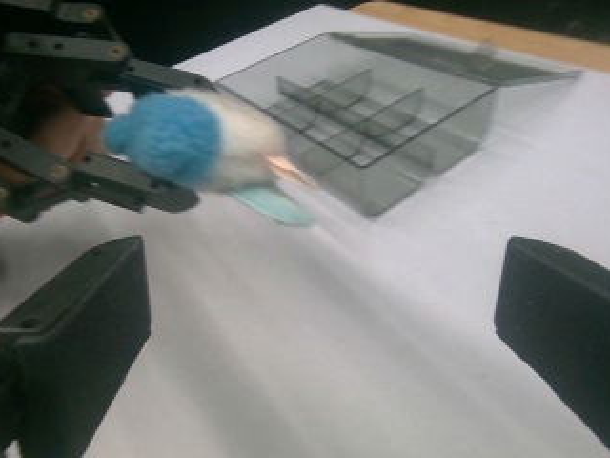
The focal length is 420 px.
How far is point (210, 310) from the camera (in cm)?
23.4
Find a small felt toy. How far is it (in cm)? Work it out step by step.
Pixel: (199, 138)
Opposite edges: (203, 190), (235, 100)
Size in the image = √((235 − 203)² + (190 − 100)²) = 96 px
Actual size ≈ 3.2 cm
Distance from the camera = focal length × actual size ÷ size in the image = 420 × 3.2 ÷ 96 = 14.0 cm
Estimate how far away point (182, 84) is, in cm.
16.1
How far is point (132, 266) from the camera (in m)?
0.081
